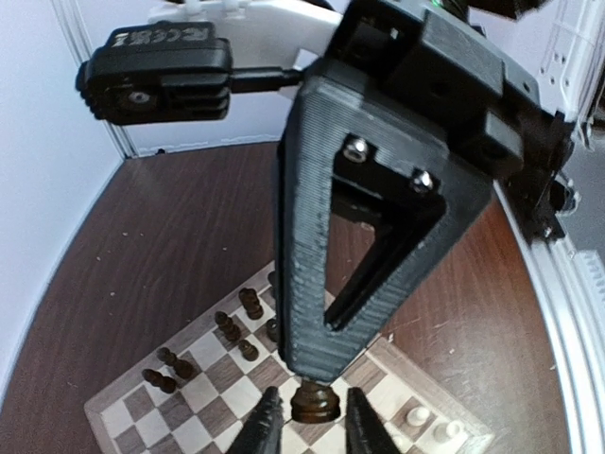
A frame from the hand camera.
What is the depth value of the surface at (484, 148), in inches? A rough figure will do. Estimated at 3 inches.
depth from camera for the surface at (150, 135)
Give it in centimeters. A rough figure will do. Roughly 61 centimeters.
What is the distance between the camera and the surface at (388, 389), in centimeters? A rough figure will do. Roughly 25 centimeters.
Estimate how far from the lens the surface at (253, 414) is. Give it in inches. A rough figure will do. It's about 3 inches away.
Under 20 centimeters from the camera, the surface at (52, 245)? no
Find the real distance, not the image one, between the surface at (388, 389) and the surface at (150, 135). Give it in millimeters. 657 millimeters or so.
